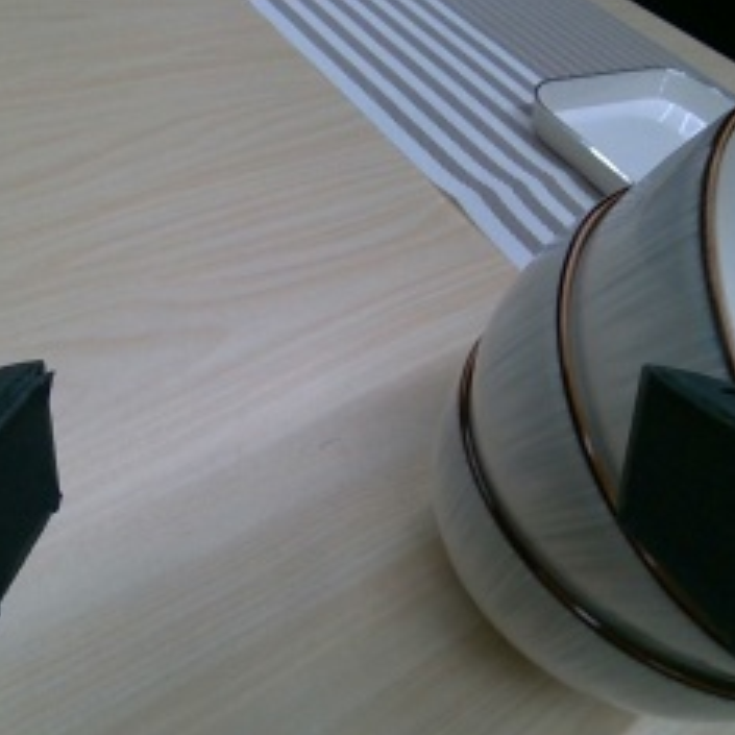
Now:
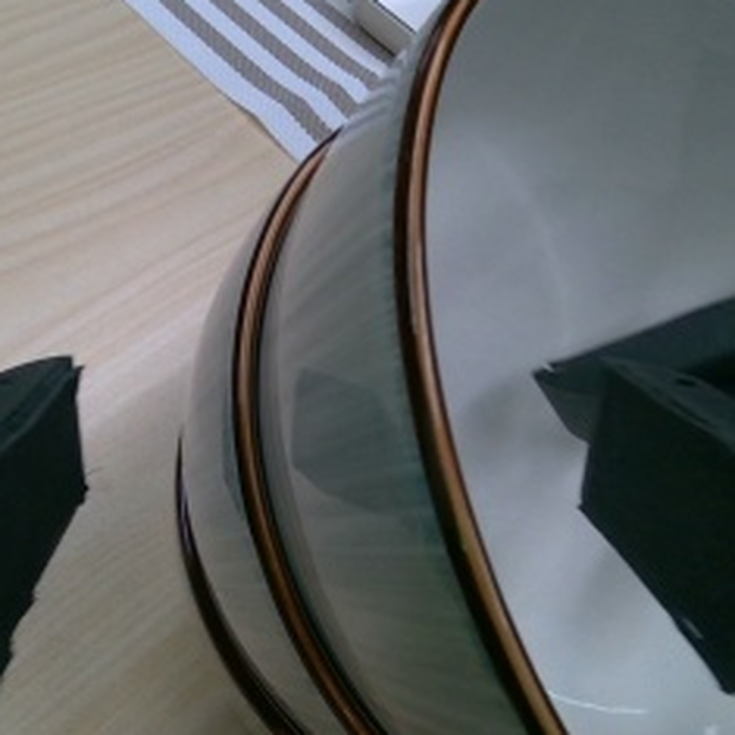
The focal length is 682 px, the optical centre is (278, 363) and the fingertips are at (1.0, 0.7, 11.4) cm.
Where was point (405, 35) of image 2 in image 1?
[579, 146]
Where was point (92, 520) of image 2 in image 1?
[333, 475]
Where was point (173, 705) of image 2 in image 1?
[399, 609]
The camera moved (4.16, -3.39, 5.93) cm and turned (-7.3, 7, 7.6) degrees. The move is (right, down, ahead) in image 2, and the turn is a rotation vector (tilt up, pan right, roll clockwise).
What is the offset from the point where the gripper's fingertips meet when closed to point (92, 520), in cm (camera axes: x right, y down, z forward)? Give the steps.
Match in image 1: (333, 475)
Lens distortion: small
With the camera's turn undone = (333, 475) rotated by (7.3, -7, -7.6) degrees = (258, 384)
Disparity in x = 258 - 92 = 166 px
Pixels from centre = 258 - 278 = -20 px
Depth = (focal length * move right - pixels from centre * move ahead) / disparity = (682 * 4.16 - (-20) * 5.93) / 166 = (2837.12 - (-118.6)) / 166 = 2955.72 / 166 = 17.8 cm
Right of the camera = (x - centre x) * depth / focal length = (92 - 278) * 17.8 / 682 = -4.9 cm
Down from the camera = (y - centre y) * depth / focal length = (520 - 363) * 17.8 / 682 = 4.1 cm
From the fingertips = (right, down, depth) - fingertips = (-4.9, 4.1, 17.8) - (1.0, 0.7, 11.4) = (-5.9, 3.4, 6.4) cm
Would the fingertips close on that exact spot? no
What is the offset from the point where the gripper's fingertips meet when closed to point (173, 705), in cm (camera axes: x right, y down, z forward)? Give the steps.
Match in image 1: (399, 609)
Lens distortion: small
With the camera's turn undone = (399, 609) rotated by (7.3, -7, -7.6) degrees = (336, 500)
Disparity in y = 500 - 705 = -205 px
Pixels from centre = 500 - 363 = 137 px
Depth = (focal length * move down - pixels from centre * move ahead) / disparity = (682 * (-3.39) - 137 * 5.93) / (-205) = (-2311.98 - 812.41) / (-205) = -3124.39 / (-205) = 15.2 cm
Right of the camera = (x - centre x) * depth / focal length = (173 - 278) * 15.2 / 682 = -2.3 cm
Down from the camera = (y - centre y) * depth / focal length = (705 - 363) * 15.2 / 682 = 7.6 cm
From the fingertips = (right, down, depth) - fingertips = (-2.3, 7.6, 15.2) - (1.0, 0.7, 11.4) = (-3.3, 6.9, 3.8) cm
Would the fingertips close on that exact spot? no
